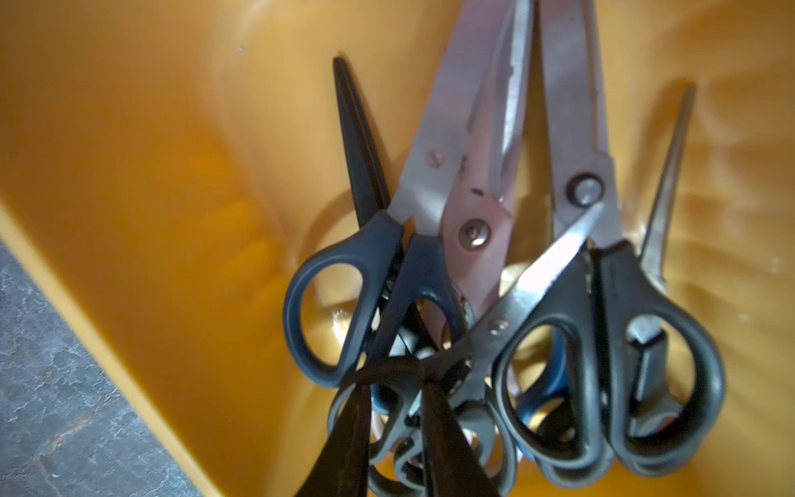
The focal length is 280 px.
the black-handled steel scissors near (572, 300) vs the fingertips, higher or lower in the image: higher
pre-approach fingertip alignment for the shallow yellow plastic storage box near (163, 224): left: 6.4 cm, up: 5.9 cm
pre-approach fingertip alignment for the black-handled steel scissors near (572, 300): right: 5.4 cm, up: 3.6 cm
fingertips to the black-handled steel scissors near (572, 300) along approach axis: 0.7 cm
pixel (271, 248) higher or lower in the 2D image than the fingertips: higher
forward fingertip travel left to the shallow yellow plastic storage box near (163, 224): 0.8 cm
